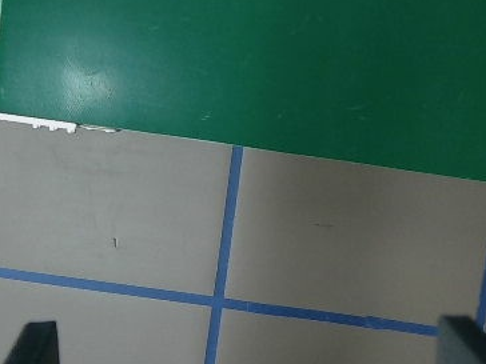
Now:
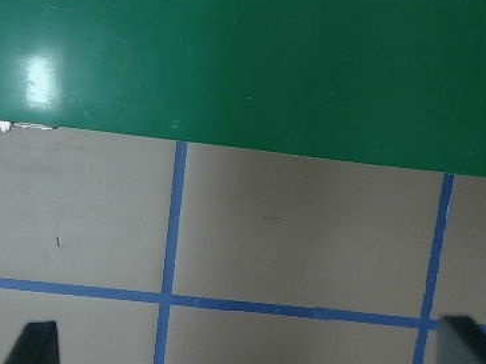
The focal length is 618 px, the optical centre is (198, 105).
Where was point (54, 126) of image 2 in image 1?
[117, 128]
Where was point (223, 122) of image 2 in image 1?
[282, 128]
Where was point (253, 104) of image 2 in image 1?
[311, 111]
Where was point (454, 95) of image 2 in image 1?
out of view
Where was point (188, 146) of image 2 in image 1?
[243, 151]
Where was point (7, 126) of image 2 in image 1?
[73, 127]
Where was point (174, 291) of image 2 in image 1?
[226, 294]
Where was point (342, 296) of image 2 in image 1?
[394, 306]
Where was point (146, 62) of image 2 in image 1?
[207, 68]
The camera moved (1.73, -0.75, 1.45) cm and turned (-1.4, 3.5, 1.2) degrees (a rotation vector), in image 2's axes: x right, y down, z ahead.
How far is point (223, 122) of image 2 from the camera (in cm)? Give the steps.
Match in image 1: (282, 128)
Lens distortion: small
With the camera's turn undone = (282, 128) rotated by (1.4, -3.5, -1.2) degrees = (244, 111)
Shift in x = 244 - 223 = 21 px
Pixels from centre = 244 - 198 = 46 px
Depth = (focal length * move right - pixels from centre * move ahead) / shift = (618 * 1.73 - 46 * 1.45) / 21 = (1069.14 - 66.7) / 21 = 1002.44 / 21 = 47.7 cm
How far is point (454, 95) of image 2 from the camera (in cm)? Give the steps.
Match in image 1: out of view, so can't triangulate
Depth by eye ≈ 47.5 cm
